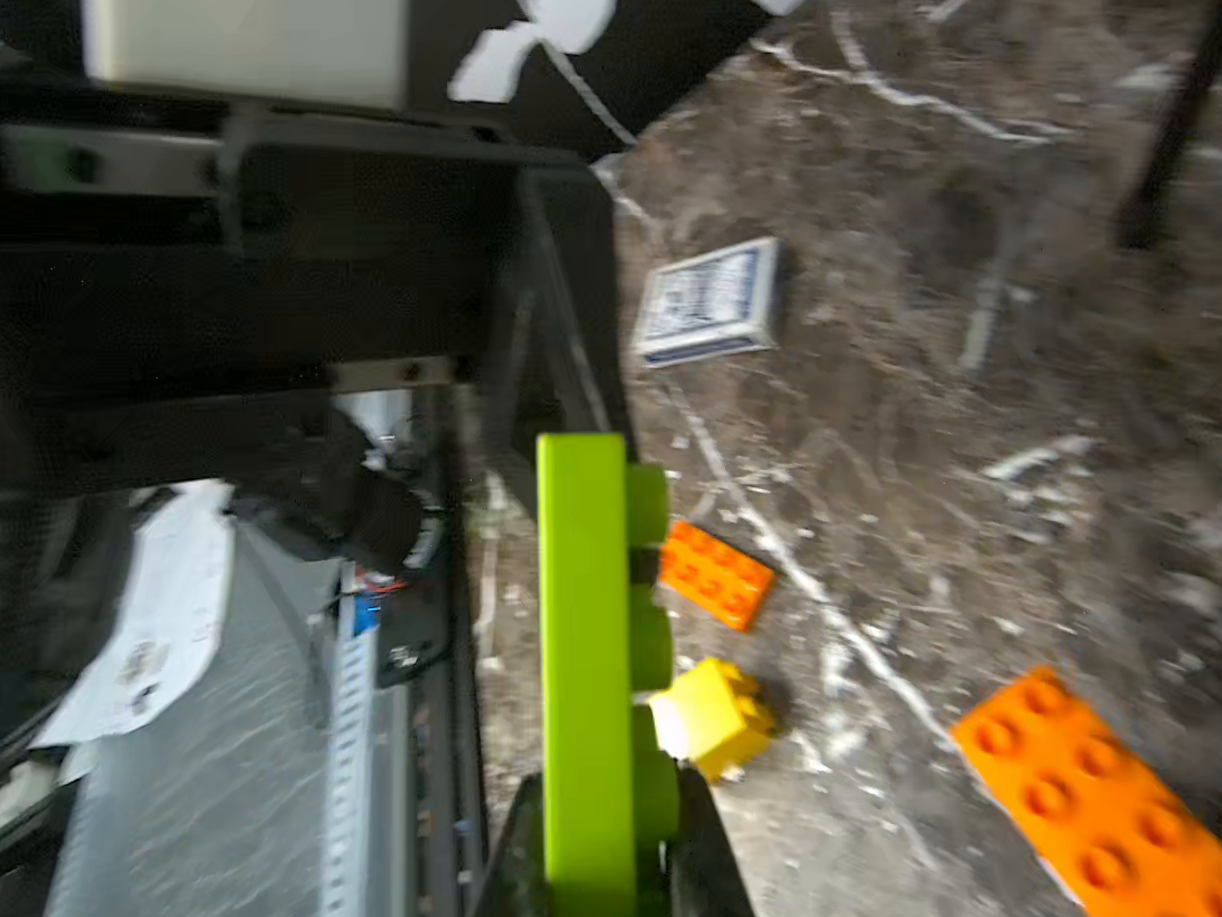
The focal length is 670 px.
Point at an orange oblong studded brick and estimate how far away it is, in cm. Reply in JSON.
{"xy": [1172, 899], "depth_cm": 14.9}
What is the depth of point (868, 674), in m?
0.291
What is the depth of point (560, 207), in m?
0.131
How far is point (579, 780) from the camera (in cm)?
7.3
